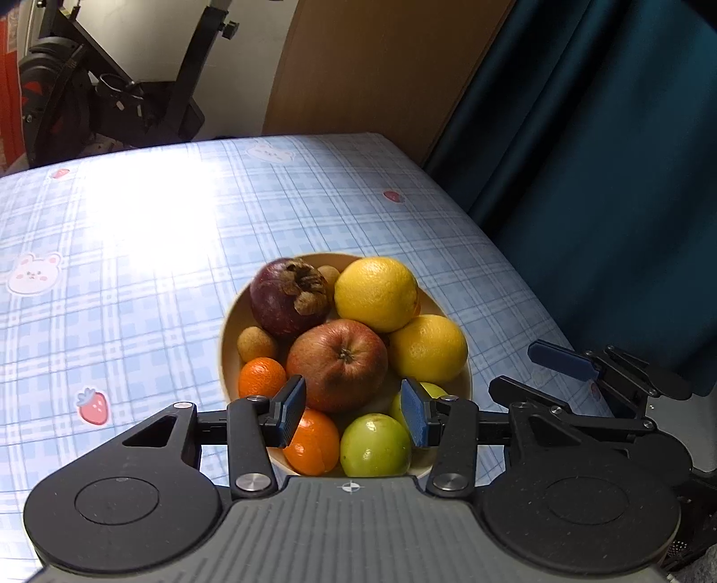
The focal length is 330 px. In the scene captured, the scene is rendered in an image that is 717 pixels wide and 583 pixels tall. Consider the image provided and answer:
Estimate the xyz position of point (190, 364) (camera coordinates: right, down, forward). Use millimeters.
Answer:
(-116, 43, 217)

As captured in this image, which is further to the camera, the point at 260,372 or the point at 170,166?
the point at 170,166

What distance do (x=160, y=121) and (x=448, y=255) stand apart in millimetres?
921

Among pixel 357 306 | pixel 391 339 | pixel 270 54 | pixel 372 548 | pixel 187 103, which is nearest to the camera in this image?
pixel 372 548

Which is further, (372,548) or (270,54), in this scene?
(270,54)

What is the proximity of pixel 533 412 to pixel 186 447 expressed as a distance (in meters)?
0.10

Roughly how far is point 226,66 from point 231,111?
190 mm

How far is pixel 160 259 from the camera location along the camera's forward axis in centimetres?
25.7

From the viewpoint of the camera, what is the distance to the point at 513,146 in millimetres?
483

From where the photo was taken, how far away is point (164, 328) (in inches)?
8.84

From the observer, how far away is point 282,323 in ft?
0.70

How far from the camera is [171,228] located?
0.923 ft

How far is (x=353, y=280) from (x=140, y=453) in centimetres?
17.0

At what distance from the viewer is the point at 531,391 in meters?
0.18

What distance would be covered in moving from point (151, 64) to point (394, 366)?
133.6 cm

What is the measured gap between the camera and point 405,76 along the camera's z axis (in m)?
0.48

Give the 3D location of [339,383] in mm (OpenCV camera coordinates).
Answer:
(-8, 44, 186)

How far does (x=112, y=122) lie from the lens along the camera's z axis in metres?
0.74

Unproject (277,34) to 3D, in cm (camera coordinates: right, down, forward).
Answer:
(-26.5, -92.1, 85.7)

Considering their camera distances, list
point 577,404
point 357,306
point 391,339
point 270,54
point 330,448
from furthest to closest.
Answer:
point 270,54 → point 577,404 → point 391,339 → point 357,306 → point 330,448

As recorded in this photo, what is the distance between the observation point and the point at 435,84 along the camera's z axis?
0.49 meters

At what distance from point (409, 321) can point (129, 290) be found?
0.732 feet

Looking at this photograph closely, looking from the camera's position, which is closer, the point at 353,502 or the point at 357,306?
the point at 353,502
